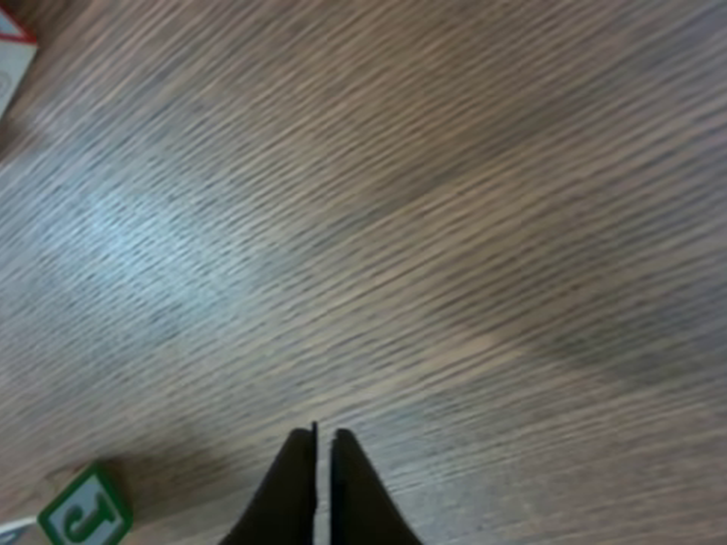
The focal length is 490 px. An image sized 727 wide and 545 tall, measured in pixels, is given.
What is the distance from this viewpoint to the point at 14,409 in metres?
0.175

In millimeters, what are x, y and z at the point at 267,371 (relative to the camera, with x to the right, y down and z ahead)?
(-30, 31, 151)

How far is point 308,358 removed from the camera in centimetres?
14.7

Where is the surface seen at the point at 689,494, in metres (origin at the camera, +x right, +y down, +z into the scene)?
(0.088, 0.060, 0.140)

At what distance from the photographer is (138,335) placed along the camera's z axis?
0.506ft

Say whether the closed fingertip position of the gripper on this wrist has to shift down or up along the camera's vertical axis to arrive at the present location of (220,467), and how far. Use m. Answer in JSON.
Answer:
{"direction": "down", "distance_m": 0.033}

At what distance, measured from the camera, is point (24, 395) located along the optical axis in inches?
6.75

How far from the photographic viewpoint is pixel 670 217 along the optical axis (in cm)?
11.9

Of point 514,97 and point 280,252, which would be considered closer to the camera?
point 514,97

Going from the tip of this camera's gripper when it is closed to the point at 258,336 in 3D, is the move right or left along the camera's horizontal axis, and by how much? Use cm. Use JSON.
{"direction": "left", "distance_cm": 2.4}

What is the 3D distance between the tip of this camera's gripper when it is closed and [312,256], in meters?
0.057

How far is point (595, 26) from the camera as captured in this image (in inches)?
4.31

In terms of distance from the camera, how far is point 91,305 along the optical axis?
0.154 metres

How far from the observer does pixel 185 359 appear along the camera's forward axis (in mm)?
154

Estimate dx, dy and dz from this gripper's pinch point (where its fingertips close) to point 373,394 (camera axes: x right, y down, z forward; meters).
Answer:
(0.011, 0.002, 0.052)

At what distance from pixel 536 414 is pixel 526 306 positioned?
1.27 inches

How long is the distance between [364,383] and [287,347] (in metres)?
0.025

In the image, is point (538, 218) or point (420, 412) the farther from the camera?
point (420, 412)

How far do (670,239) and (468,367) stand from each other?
5.8cm

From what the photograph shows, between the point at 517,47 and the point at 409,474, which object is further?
the point at 409,474

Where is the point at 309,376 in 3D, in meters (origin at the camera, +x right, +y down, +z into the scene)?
(-0.017, 0.031, 0.148)

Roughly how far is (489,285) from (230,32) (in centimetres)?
9.3

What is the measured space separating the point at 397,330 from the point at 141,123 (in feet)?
0.303

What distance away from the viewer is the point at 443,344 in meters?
0.138

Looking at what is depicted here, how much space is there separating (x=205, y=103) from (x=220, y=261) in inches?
1.73
